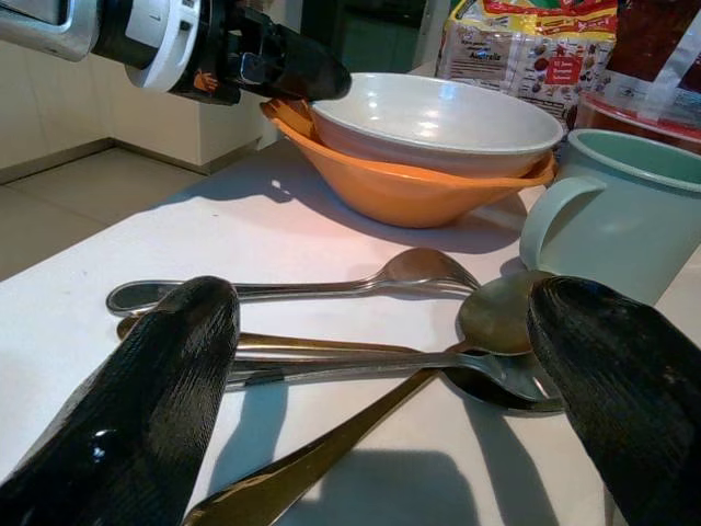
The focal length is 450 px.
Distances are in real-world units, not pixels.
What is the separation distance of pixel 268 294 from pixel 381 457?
9.1 cm

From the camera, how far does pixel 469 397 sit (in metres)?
0.17

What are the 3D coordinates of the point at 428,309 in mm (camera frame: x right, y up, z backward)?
(37, -24, -211)

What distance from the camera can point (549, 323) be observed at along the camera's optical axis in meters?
0.09

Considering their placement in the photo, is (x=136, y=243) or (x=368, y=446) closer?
(x=368, y=446)

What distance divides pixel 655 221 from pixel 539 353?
0.15 metres

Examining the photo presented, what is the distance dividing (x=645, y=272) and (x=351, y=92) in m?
0.21

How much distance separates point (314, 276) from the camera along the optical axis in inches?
8.79

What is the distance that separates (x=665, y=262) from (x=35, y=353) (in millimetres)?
273

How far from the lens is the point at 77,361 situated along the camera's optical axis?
0.525 ft

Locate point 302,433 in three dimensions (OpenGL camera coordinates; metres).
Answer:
(-0.016, -0.058, -0.147)

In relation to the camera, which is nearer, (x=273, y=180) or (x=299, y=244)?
(x=299, y=244)

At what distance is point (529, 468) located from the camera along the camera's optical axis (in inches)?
5.72

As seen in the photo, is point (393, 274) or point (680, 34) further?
point (680, 34)

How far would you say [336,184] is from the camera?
0.846 ft

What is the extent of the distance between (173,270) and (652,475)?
19.8cm

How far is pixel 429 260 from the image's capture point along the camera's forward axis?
22.5 centimetres

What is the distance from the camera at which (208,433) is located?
0.08 metres

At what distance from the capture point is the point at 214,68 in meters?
0.20

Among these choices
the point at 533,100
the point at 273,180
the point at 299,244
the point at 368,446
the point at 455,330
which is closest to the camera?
the point at 368,446

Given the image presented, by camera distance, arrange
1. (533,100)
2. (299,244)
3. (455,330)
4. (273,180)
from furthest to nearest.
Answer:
(533,100)
(273,180)
(299,244)
(455,330)

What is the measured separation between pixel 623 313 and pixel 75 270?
0.708 ft

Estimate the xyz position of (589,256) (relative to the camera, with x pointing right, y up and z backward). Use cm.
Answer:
(11.9, 0.1, -22.2)
